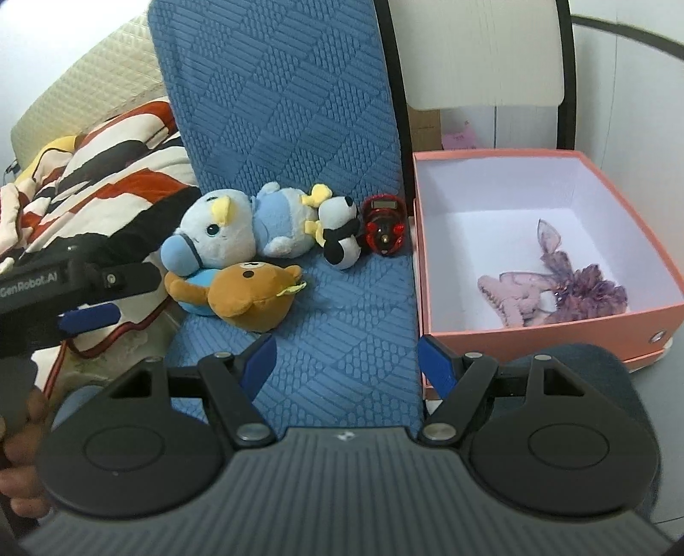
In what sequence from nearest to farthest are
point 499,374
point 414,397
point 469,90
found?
1. point 499,374
2. point 414,397
3. point 469,90

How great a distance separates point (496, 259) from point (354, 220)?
21.5 centimetres

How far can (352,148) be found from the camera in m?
0.440

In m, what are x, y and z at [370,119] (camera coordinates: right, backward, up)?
(0.029, -0.414, 0.240)

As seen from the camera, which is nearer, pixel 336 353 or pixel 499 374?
pixel 499 374

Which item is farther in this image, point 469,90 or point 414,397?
point 469,90

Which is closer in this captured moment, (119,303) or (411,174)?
(119,303)

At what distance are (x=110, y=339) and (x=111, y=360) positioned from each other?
0.086 ft

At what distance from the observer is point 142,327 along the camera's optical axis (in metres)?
0.370

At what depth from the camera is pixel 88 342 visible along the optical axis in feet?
0.937

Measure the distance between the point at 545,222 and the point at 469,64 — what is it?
29.8 centimetres

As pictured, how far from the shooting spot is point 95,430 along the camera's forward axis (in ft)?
0.158

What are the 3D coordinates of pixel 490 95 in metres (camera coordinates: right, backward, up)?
(0.247, -0.444, 0.333)

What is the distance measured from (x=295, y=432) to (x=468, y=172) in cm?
49.9

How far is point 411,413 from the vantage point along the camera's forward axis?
0.998 feet

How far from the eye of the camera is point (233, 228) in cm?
40.5

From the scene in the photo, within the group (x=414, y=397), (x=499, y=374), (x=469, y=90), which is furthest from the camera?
(x=469, y=90)

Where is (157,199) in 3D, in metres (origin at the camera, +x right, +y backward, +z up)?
(-0.334, -0.464, 0.149)

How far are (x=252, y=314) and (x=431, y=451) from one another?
0.344m

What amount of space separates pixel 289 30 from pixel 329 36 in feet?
0.193

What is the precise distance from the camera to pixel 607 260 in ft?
1.217

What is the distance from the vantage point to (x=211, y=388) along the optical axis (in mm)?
76

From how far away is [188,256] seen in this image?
386 mm
